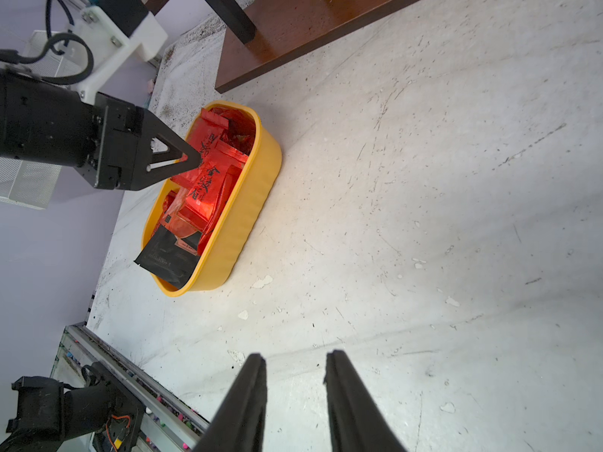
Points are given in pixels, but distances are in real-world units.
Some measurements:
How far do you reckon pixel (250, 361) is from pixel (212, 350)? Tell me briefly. Roughly 29.6 centimeters.
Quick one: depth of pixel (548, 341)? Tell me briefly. About 18.0 centimeters.
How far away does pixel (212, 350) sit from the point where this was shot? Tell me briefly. It's roughly 34.1 centimeters from the lens.
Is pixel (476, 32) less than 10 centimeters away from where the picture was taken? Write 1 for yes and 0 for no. 0
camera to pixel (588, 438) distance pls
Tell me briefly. Approximately 16.2 centimeters.
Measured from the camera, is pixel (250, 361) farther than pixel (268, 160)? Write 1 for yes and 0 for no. 0
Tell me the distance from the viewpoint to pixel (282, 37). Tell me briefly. That's 38.9 centimeters.
